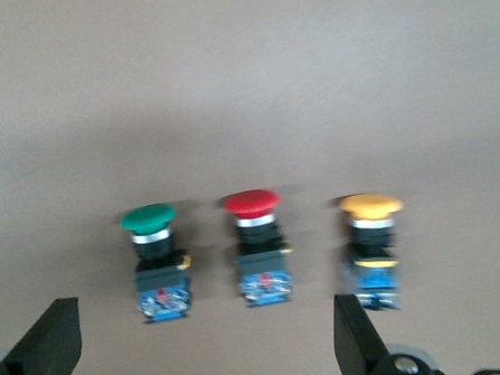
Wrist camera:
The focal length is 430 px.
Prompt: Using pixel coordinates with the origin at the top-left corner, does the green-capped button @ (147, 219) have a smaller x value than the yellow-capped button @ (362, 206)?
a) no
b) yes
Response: b

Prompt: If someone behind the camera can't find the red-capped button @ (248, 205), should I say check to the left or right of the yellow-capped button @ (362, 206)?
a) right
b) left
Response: b

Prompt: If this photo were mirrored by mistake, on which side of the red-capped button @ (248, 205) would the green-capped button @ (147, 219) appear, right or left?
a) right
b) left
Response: a

